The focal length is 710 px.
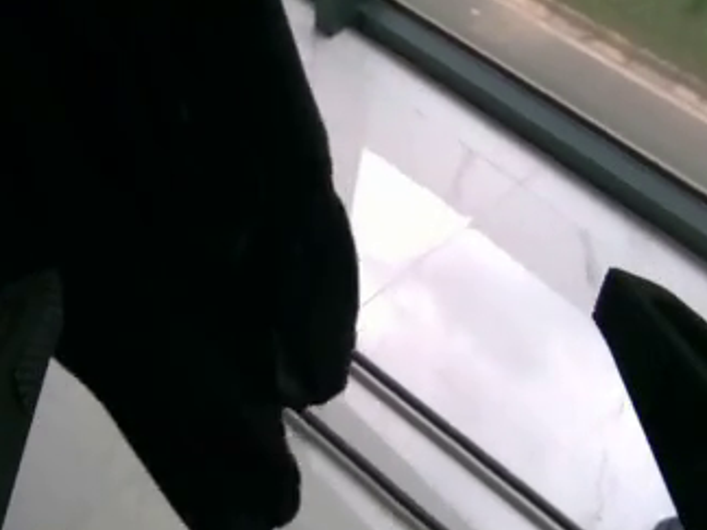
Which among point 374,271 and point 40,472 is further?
point 374,271

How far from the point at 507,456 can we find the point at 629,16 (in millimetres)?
826

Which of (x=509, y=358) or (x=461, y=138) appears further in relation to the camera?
(x=461, y=138)

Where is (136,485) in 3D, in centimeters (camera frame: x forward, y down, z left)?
(106.1, 34.6, 34.0)

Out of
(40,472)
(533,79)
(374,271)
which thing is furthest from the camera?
(533,79)

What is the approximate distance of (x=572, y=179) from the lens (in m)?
1.500

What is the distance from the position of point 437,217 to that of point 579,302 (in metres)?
0.307

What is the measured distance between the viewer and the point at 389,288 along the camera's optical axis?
1.320m

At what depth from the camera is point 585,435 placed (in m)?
1.186

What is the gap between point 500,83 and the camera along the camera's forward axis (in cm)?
158.0

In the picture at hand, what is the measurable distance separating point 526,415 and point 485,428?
7.6 cm

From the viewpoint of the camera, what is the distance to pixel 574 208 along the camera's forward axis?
1.460 metres

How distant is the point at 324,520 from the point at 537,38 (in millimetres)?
1054

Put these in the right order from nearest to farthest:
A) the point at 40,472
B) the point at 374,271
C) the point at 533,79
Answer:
the point at 40,472
the point at 374,271
the point at 533,79

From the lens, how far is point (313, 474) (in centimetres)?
108.7

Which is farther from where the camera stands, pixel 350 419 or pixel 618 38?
pixel 618 38

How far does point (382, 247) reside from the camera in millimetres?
1371

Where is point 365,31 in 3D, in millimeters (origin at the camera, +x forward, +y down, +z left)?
(1729, -554, -24)

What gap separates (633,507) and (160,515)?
28.84 inches

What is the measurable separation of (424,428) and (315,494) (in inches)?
8.52

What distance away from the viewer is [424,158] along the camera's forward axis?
1.510 m

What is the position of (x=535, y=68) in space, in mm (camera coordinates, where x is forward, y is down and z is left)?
(1561, -410, -378)

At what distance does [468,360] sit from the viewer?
124.8cm
